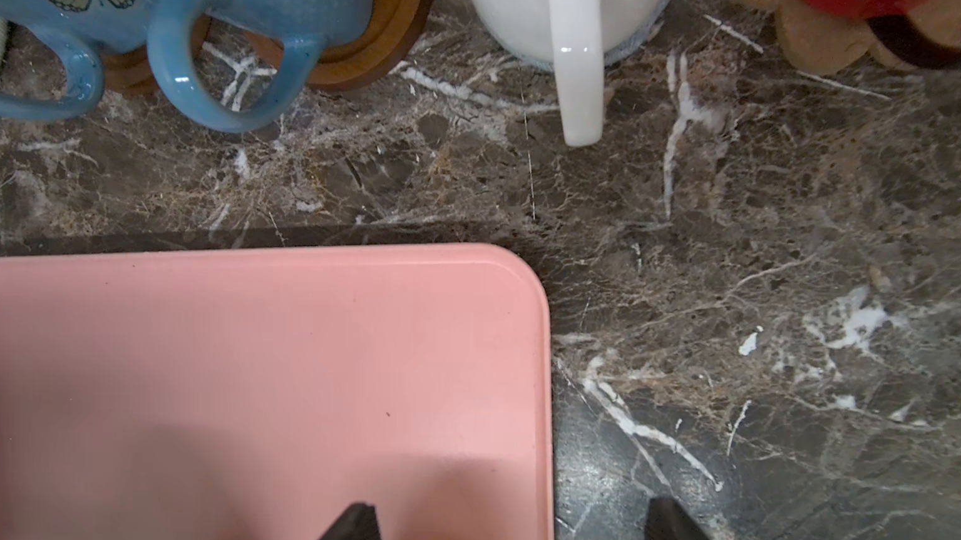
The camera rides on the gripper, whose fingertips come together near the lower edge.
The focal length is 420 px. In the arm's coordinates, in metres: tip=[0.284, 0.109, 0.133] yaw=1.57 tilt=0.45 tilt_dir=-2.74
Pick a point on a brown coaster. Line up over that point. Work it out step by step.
Brown coaster: pixel (352, 64)
Spot straight below the gripper: (552, 382)
Error right in the picture ≈ -0.100 m
Error up in the picture ≈ 0.147 m
Picture right, in the arm's axes = (cos(yaw), sin(yaw)) = (cos(1.57), sin(1.57)) = (0.001, 1.000)
Picture up, in the arm's axes = (-sin(yaw), cos(yaw)) = (-1.000, 0.001)
Move = error right × picture right + error up × picture up = -0.100 × (0.001, 1.000) + 0.147 × (-1.000, 0.001) = (-0.147, -0.100) m
Target = tip + move = (0.284, 0.109) + (-0.147, -0.100) = (0.137, 0.009) m
Distance to move = √((-0.147)² + (-0.100)²) = 0.178 m
Lined up before moving (within 0.02 m)? 0.178 ≥ 0.02, so no
